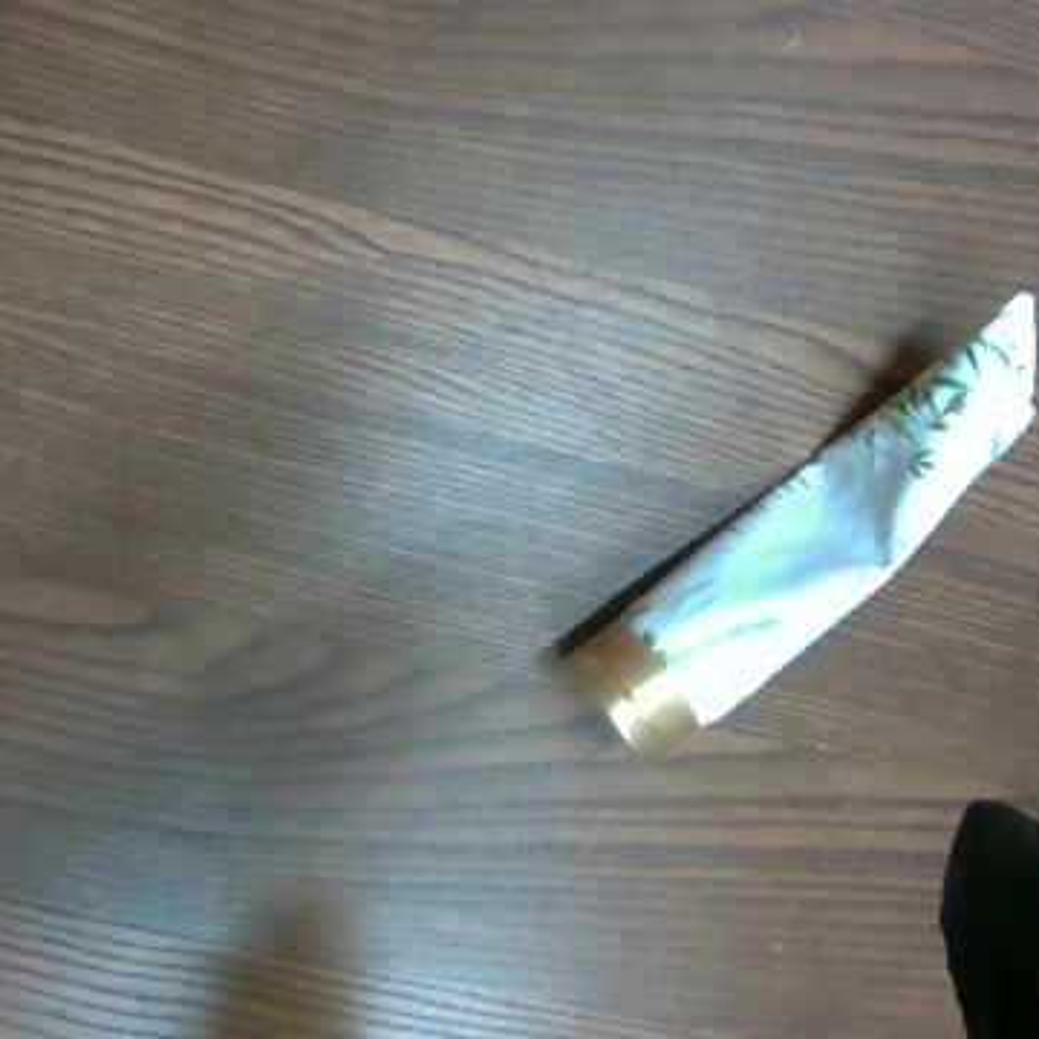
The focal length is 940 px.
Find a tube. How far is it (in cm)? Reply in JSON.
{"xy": [829, 532], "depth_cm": 34.2}
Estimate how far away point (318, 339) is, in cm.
34.8
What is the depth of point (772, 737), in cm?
37.2
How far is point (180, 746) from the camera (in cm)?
35.0
